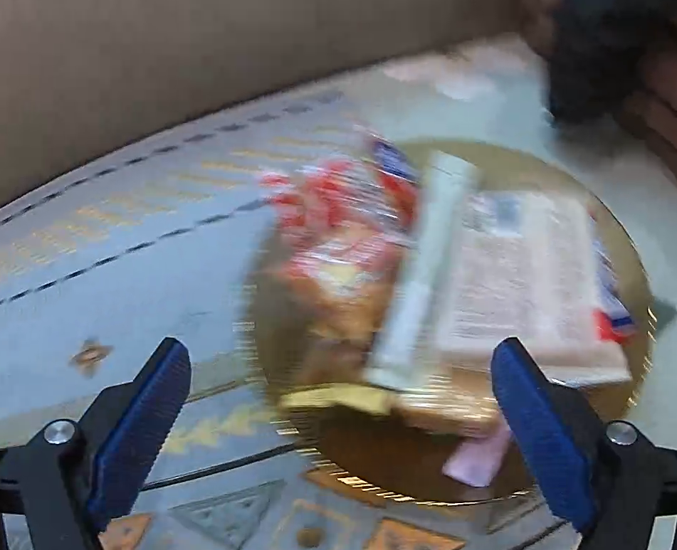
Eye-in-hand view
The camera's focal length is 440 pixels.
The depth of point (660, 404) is 26.2 centimeters.
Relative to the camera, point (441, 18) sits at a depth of 51.7 centimeters.
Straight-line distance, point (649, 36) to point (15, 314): 70.1 centimeters.
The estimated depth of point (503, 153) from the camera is 33.2 centimeters.
